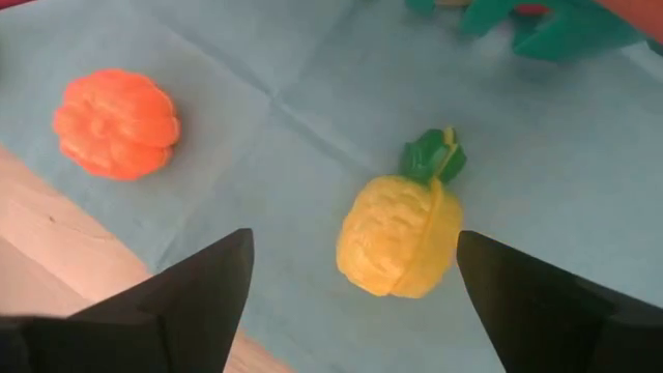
Pixel <155, 113> or pixel <67, 205>: which one is nearer the camera? -> pixel <155, 113>
the depth at pixel <405, 328>? -> 17.1 centimetres
Quick one: depth of pixel <377, 312>? -> 17.3 centimetres
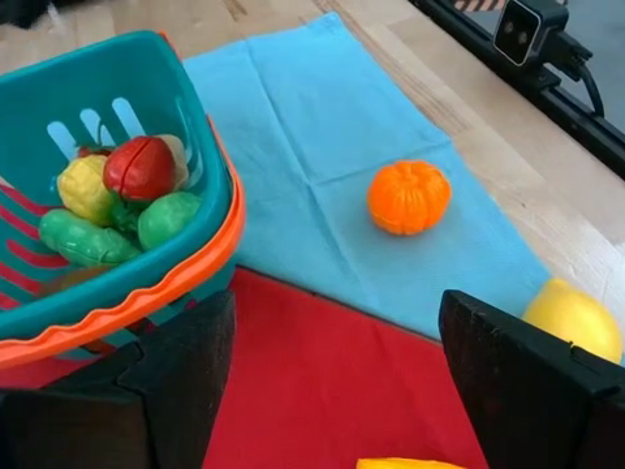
Pixel <488, 412> or pixel <412, 192>: which one is nearer the camera? -> pixel <488, 412>
the depth at pixel <318, 149>? -> 34.8 centimetres
Quick one: depth of pixel <508, 373>? -> 7.7 centimetres
